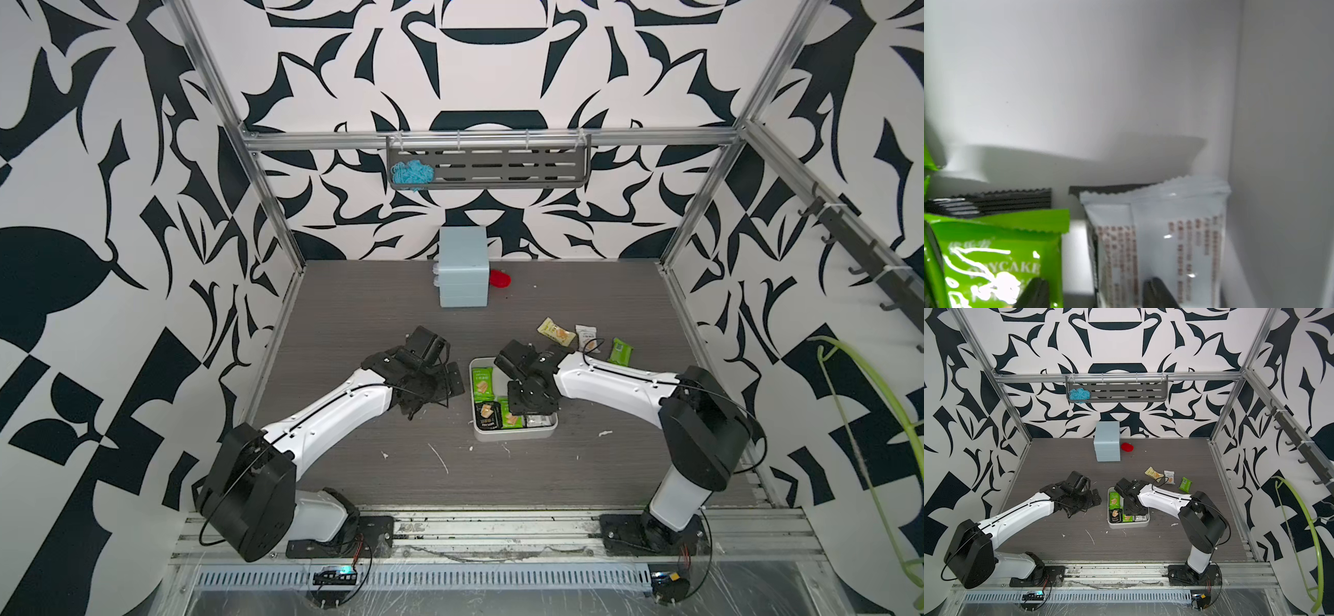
* **three-part TCP move to the white packet seen at (1167, 246) (inches; count right and up and forward as positive):** [1, 1, 0]
* **the green packet seen at (993, 269) depth (from camera) (inches):** 4
